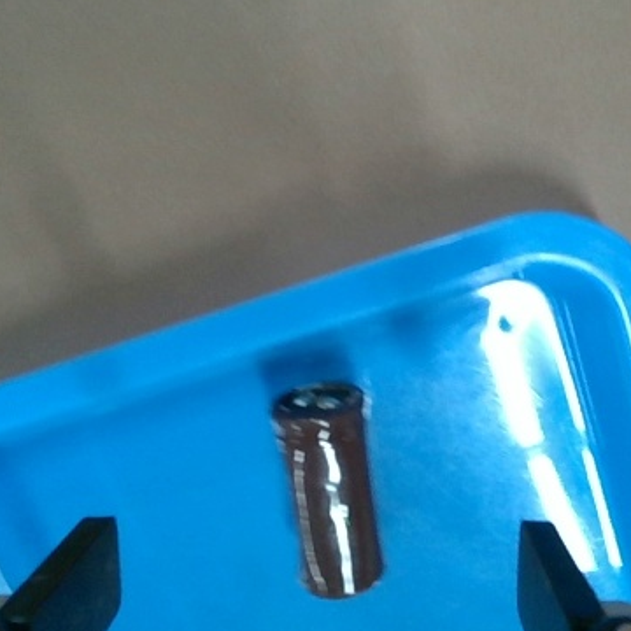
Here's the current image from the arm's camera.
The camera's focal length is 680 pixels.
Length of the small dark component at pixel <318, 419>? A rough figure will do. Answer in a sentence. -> The estimate for the length of the small dark component at pixel <318, 419> is 7 centimeters.
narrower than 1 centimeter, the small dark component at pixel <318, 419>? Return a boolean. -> false
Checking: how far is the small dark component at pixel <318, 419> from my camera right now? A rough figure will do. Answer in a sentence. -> The range from the camera to the small dark component at pixel <318, 419> is 20 centimeters.
